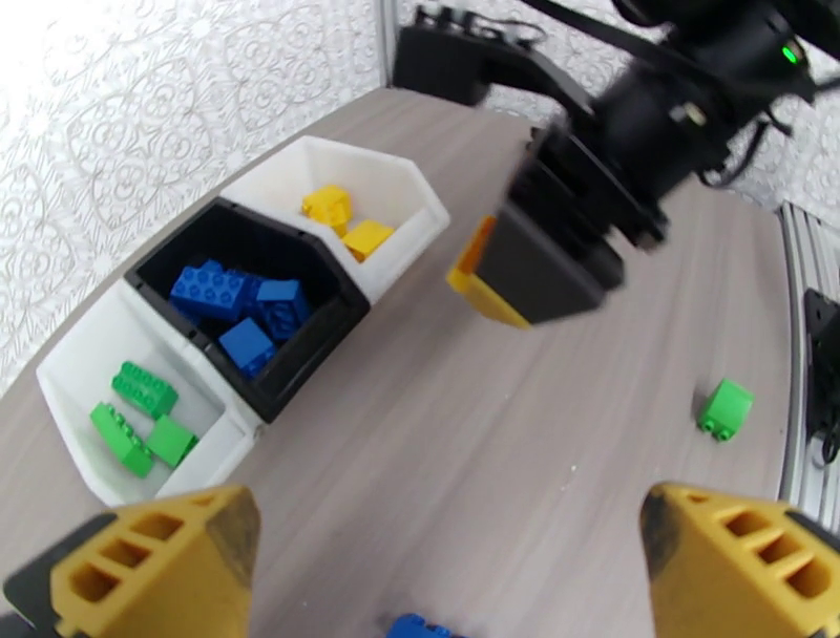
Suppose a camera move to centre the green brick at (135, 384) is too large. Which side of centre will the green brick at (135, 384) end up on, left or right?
right

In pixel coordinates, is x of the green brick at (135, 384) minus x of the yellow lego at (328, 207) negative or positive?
negative

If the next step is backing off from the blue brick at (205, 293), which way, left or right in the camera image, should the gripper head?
right

